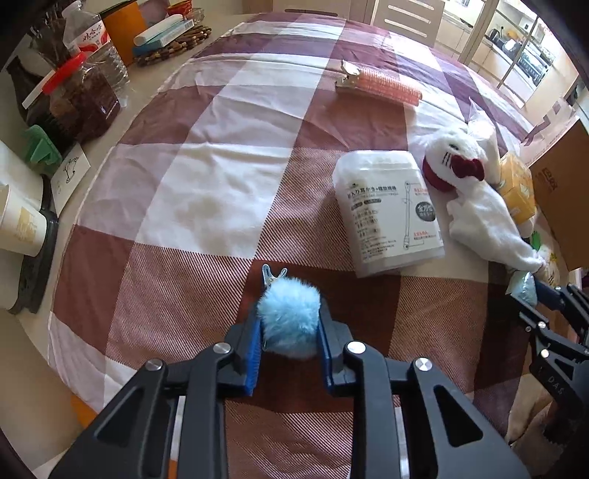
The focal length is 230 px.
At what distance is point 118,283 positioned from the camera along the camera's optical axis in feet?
0.49

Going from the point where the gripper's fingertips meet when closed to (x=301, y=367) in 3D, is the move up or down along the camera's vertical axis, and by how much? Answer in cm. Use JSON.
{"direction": "down", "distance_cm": 4.5}

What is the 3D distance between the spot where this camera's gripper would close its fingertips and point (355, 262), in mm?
56

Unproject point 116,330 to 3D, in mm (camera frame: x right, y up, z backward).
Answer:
(-141, -69, -136)

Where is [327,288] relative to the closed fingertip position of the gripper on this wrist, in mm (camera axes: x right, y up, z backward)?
(26, 6, -21)

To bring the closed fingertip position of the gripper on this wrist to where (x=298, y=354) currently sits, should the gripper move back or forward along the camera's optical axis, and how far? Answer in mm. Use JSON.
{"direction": "back", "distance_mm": 27}

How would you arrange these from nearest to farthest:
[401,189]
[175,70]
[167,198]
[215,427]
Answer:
[215,427] < [401,189] < [167,198] < [175,70]

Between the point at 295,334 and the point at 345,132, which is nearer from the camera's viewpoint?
the point at 295,334

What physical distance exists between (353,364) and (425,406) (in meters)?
0.03

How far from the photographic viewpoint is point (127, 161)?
182mm

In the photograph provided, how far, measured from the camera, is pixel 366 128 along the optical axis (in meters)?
0.20

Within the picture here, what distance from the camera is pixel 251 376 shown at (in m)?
0.07

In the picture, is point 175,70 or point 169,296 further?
point 175,70

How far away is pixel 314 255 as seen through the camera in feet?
0.52

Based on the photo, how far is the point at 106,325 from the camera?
0.14m

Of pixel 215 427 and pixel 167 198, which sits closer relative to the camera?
pixel 215 427

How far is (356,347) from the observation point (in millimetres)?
75

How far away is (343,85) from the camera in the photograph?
8.51 inches

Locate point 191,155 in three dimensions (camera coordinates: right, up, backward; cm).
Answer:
(-8.9, 8.3, -18.2)

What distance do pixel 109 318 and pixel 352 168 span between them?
22.8 centimetres

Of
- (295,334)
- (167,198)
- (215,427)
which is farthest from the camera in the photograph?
(167,198)

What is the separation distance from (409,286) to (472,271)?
3.03 inches

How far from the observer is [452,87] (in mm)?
254

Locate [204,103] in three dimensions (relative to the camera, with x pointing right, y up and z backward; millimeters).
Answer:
(-92, 156, -201)

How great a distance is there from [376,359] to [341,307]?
80mm

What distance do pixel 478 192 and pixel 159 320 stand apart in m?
0.28

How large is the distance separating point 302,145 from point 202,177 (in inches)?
3.62
